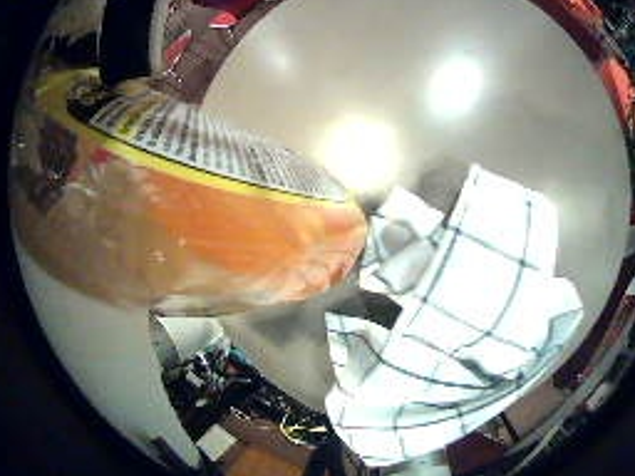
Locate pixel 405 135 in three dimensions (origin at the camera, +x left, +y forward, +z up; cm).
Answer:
(-9.6, 16.8, 11.0)

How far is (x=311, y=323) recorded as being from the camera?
0.754 feet

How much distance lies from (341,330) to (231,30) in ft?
8.26

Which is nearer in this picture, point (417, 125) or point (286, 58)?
point (417, 125)

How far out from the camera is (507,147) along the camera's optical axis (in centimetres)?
12.7

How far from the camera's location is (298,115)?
0.693 ft

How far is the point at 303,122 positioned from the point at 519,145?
0.28 m

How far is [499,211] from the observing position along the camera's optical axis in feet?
0.35

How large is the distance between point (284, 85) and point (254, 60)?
0.12 m

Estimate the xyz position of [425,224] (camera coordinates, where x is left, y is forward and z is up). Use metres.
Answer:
(-0.083, 0.132, 0.007)

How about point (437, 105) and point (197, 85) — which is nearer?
point (437, 105)

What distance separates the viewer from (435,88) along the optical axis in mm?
145

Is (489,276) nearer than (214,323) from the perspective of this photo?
Yes

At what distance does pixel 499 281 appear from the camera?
3.73 inches

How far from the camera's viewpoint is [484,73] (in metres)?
0.11

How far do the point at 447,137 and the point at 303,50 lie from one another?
265 mm

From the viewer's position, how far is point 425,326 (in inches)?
5.20

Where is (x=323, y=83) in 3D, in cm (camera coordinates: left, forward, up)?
(-0.1, 19.6, 20.6)

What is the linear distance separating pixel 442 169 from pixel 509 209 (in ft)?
0.27

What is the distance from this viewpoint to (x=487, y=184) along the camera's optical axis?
0.12 m

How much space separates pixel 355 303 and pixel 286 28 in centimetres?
47.9

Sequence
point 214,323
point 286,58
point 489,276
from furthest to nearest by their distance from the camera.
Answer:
point 214,323 → point 286,58 → point 489,276

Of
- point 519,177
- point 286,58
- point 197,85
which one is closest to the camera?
point 519,177
